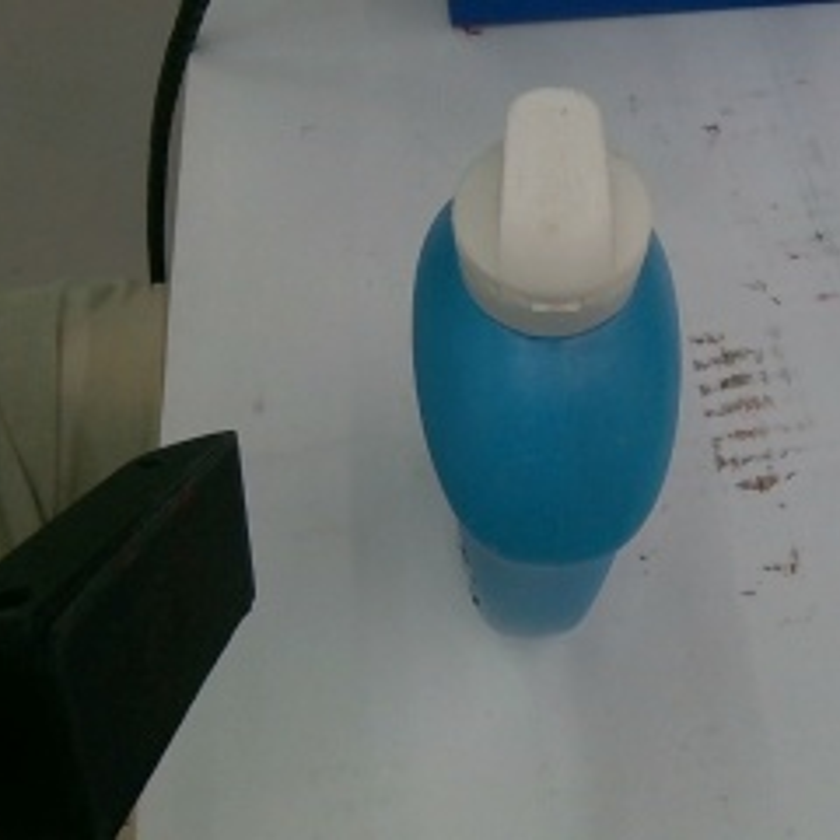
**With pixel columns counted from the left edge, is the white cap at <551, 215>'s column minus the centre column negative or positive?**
positive

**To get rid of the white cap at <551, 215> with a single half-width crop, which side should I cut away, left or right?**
right

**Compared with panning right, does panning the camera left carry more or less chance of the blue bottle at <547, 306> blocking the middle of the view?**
less

